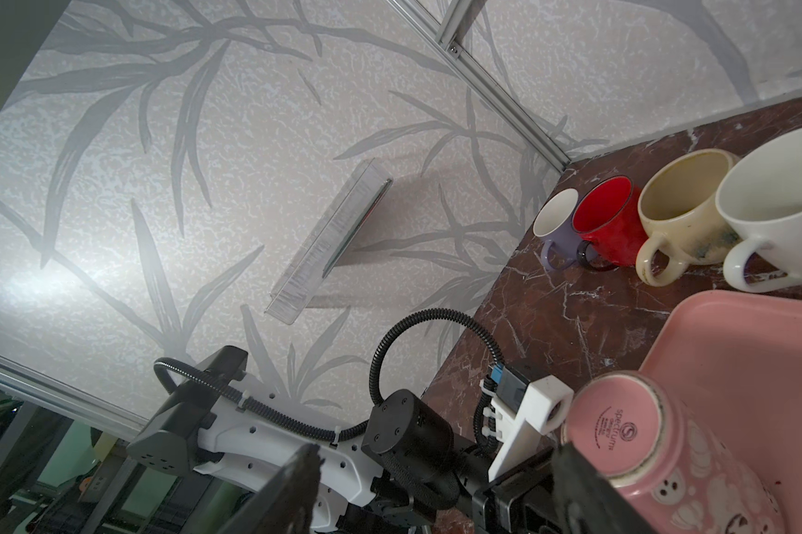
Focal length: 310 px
Discarding the one that sits lower in the picture, which of the pink ghost-print mug near (661, 457) or the white mug near (799, 195) is kept?
the white mug
Would the part of the pink tray near (774, 366) survive a crop that discards the right half of the image?
no
Which side edge, left or right, could the white mug near (799, 195) reach with the shorter sideways trip?
right
Suppose a haze effect is added that grows stronger toward the top of the picture; which of the pink ghost-print mug near (661, 457) or the white mug near (799, 195) looks hazier?
the white mug
Making a two-panel strip of the pink ghost-print mug near (661, 457) and the white mug near (799, 195) arranged as they are in the photo, which panel goes on the left, the white mug near (799, 195) or the pink ghost-print mug near (661, 457)?
the pink ghost-print mug
